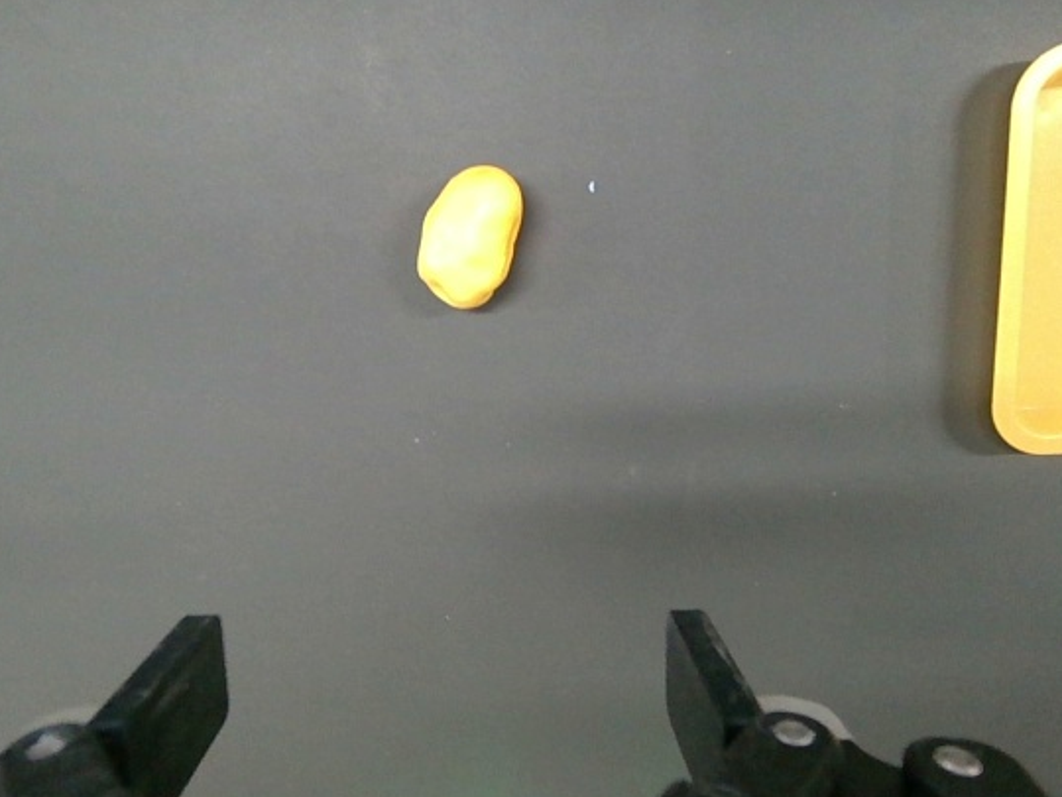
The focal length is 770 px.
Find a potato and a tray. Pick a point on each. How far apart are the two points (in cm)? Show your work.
Potato: at (467, 239), depth ≈ 49.0 cm
Tray: at (1061, 248), depth ≈ 50.3 cm
Offset across the image ≈ 39.5 cm
Depth offset = 50.3 - 49.0 = 1.3 cm
Straight-line distance = √(offset across the image² + depth offset²) = √(39.5² + 1.3²) = 39.5 cm
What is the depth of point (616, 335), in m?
0.543
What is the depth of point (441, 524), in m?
0.582
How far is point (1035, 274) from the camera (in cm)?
50.9
